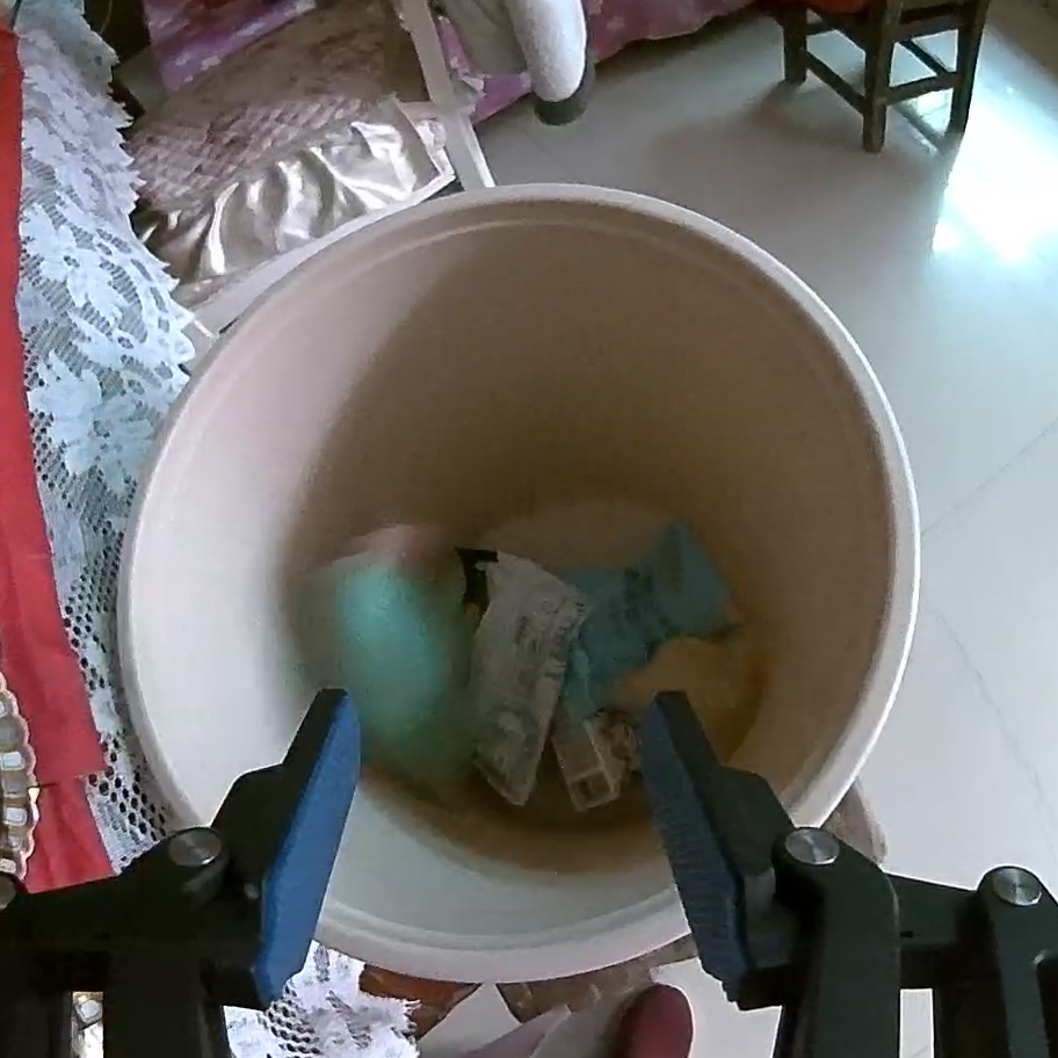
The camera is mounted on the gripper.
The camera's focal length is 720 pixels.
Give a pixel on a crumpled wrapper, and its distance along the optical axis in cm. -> [524, 669], 37.5 centimeters
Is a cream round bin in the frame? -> yep
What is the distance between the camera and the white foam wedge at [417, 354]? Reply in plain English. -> I don't see the white foam wedge anywhere in the frame.
